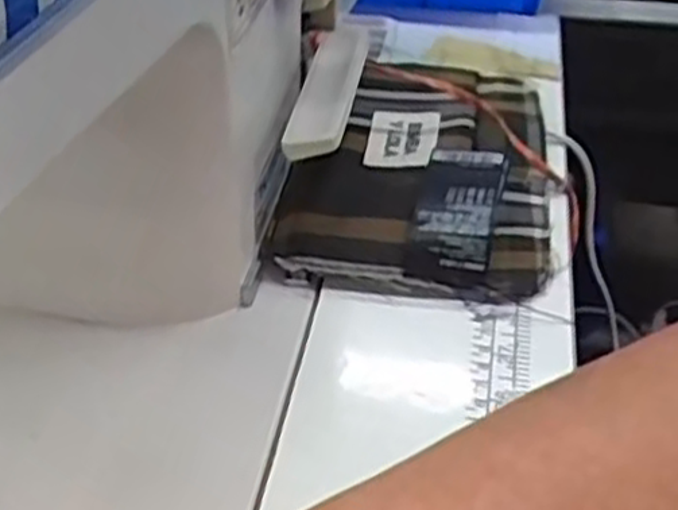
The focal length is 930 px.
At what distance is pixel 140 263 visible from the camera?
14.39 inches

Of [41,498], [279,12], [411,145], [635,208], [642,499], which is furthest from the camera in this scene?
[635,208]

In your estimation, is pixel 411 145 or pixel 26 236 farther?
pixel 411 145

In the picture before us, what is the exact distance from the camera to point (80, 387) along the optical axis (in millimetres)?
356

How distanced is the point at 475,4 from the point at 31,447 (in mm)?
460

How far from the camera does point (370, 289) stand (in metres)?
0.40

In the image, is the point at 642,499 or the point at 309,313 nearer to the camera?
the point at 642,499

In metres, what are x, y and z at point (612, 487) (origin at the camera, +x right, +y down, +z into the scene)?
(0.075, 0.064, 0.259)

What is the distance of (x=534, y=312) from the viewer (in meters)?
0.39

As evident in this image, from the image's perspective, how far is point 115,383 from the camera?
0.36 meters

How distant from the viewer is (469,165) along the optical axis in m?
0.44

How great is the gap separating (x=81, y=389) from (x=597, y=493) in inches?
7.73

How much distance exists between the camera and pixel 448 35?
0.62m

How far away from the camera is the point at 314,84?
0.42 m

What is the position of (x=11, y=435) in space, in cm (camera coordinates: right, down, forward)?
(-12.0, 6.6, 33.8)

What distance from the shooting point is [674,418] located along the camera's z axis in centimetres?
27.8

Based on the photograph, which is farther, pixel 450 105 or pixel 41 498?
pixel 450 105

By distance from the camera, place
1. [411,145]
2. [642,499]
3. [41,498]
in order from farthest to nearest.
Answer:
1. [411,145]
2. [41,498]
3. [642,499]

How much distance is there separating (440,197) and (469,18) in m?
0.27

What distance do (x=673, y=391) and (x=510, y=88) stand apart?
0.30 metres

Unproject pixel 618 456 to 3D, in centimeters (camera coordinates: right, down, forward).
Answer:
(7.8, 5.7, 26.6)

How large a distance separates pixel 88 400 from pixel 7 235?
75mm

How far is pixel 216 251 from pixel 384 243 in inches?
2.99
